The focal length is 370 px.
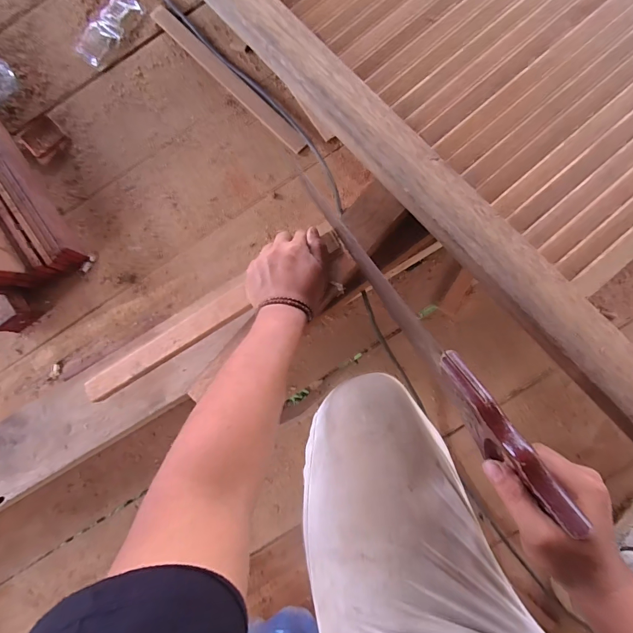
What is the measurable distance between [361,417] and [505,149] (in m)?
0.368

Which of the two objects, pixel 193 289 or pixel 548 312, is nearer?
pixel 548 312

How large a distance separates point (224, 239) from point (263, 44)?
0.308 meters

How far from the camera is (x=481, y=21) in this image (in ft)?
1.576

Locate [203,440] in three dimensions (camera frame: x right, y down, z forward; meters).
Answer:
(-0.085, 0.094, 0.277)

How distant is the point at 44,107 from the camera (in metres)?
0.714

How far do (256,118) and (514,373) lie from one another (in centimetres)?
63.7

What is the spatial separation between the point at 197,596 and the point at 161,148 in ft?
2.361

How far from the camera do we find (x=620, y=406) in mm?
378

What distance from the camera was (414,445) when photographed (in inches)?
15.04

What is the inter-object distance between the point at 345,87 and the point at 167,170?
397 millimetres

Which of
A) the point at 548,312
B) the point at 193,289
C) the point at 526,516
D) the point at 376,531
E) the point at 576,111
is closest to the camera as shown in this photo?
the point at 526,516

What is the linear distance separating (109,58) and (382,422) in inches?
32.58

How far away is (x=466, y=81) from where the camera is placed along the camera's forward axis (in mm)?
469

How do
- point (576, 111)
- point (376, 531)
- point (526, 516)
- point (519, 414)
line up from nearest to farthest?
point (526, 516) → point (376, 531) → point (576, 111) → point (519, 414)

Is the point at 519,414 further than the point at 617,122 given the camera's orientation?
Yes

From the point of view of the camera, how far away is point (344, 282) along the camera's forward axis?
490 mm

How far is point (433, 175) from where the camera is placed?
1.431 ft

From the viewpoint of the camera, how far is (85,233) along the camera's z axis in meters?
0.708

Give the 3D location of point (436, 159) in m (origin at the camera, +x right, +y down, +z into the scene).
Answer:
(0.146, -0.189, 0.442)

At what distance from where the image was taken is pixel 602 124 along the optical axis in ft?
1.449

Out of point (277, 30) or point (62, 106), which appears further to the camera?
point (62, 106)

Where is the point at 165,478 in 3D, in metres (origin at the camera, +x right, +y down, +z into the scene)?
(-0.106, 0.115, 0.260)
